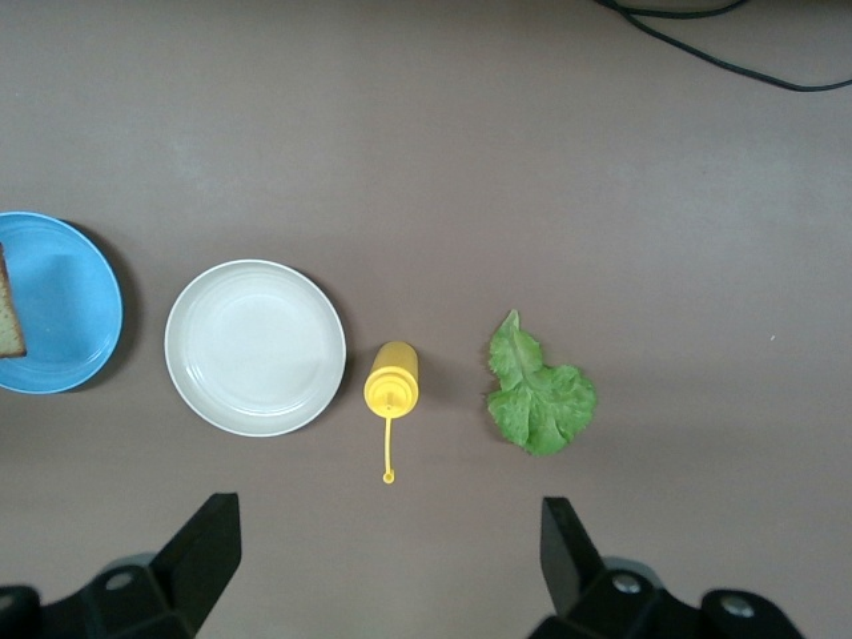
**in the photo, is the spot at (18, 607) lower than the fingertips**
Yes.

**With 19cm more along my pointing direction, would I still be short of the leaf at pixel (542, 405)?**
Yes.

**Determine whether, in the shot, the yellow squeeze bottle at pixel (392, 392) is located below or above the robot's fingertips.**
Above.

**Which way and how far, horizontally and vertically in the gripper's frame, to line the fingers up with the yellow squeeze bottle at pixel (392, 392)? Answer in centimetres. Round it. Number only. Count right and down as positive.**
[-2, 3]

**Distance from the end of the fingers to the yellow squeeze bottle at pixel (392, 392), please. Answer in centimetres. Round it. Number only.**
28

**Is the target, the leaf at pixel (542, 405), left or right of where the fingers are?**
right

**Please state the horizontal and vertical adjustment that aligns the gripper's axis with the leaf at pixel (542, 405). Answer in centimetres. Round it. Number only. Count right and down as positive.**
[14, 8]

